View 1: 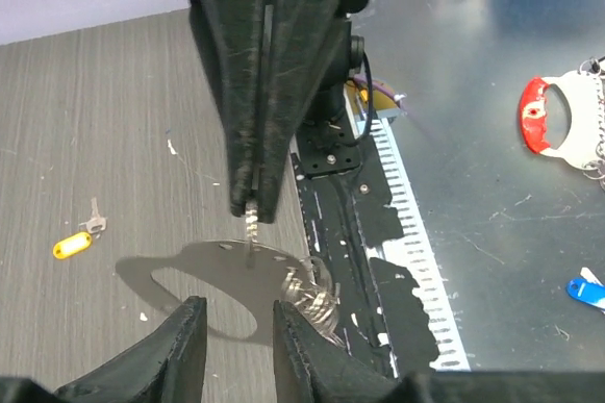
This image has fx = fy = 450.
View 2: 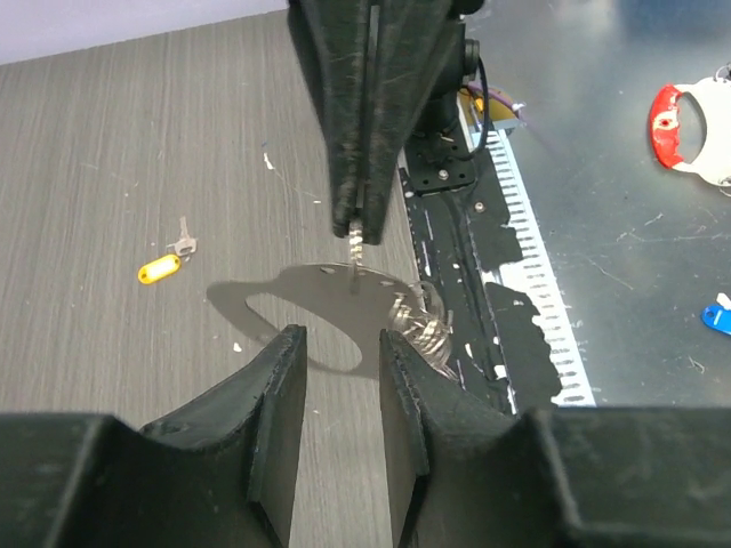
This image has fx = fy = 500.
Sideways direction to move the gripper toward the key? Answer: Left.
